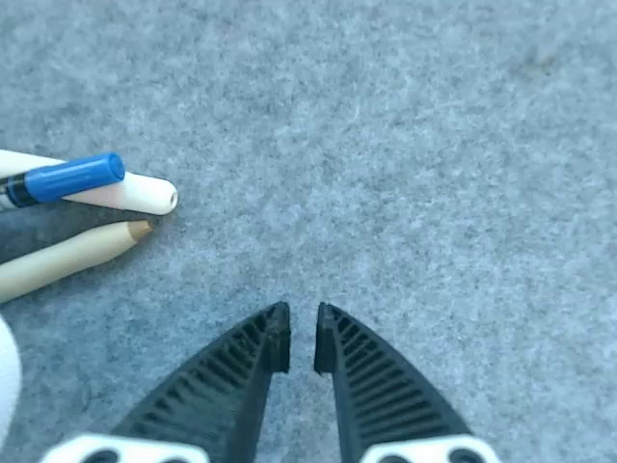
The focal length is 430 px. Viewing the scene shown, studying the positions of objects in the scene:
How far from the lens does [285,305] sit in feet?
0.414

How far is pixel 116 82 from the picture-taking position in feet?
0.486

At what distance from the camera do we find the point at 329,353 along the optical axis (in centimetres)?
11.1

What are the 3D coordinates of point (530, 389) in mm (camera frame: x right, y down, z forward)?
(63, 47, 130)

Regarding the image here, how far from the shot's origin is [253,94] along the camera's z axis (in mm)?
147

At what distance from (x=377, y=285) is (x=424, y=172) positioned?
0.131 ft

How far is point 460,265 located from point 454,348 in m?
0.025

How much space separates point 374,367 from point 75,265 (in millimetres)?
95

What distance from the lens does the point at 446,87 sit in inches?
5.71

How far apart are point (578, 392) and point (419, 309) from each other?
0.052 metres

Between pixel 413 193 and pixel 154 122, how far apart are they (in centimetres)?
8.9

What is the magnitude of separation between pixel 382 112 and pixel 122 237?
0.091 m

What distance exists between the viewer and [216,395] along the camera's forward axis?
8.9 cm

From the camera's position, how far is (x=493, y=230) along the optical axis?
13.7 cm

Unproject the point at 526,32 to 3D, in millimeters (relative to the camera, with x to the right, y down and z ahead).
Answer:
(70, -67, 147)

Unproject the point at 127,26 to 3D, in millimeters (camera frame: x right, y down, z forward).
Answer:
(-67, -71, 151)

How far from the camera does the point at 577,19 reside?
5.80 inches

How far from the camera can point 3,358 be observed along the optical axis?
10.2 centimetres
